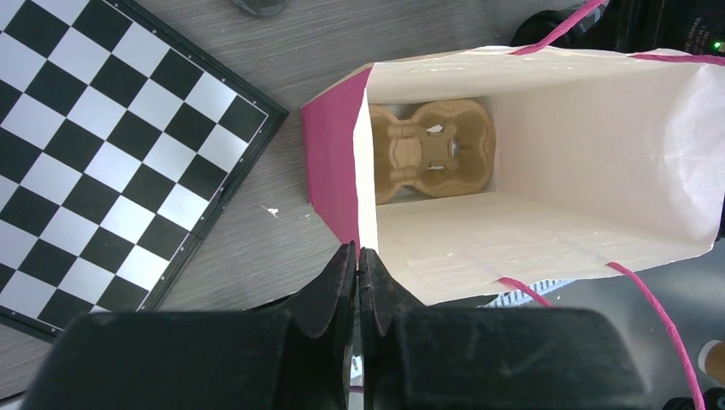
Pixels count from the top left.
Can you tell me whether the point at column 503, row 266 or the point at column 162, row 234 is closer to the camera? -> point at column 503, row 266
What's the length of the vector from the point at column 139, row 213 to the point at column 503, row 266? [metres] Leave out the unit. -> 0.333
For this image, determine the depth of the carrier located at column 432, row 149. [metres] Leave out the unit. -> 0.419
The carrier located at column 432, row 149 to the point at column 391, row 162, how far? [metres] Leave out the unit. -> 0.055
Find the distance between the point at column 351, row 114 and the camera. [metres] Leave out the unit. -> 0.165
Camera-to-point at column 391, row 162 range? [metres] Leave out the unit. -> 0.397
